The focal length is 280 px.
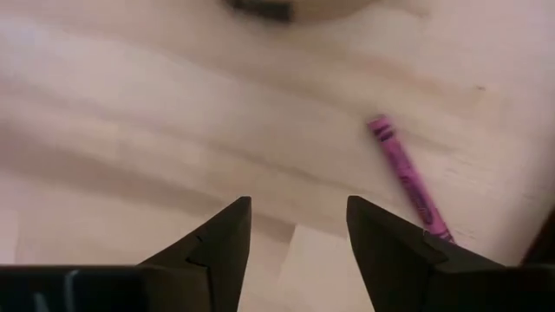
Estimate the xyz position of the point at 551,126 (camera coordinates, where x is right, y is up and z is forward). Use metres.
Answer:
(0.131, 0.015, 0.132)

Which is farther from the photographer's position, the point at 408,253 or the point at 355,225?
the point at 355,225

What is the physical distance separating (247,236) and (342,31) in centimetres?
10.2

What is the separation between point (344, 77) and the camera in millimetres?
135

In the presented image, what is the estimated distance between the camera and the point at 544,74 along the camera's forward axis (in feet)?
0.421

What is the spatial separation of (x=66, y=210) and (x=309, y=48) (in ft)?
0.532

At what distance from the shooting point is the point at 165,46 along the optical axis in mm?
139

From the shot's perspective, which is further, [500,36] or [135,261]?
[135,261]

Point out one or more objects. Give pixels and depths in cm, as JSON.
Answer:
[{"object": "single pink crayon", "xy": [408, 177], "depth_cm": 14.2}]

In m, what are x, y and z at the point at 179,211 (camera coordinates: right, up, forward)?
(-0.053, -0.030, 0.156)

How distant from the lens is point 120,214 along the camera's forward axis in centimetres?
15.9

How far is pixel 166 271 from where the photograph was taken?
0.039m

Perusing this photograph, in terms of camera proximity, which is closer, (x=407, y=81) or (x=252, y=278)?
(x=407, y=81)

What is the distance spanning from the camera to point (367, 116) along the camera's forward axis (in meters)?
0.138

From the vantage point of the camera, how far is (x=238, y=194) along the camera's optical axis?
15.1 centimetres

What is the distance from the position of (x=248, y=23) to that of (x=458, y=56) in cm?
9.9

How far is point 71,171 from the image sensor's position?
0.156 meters

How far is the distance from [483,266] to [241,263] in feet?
0.202
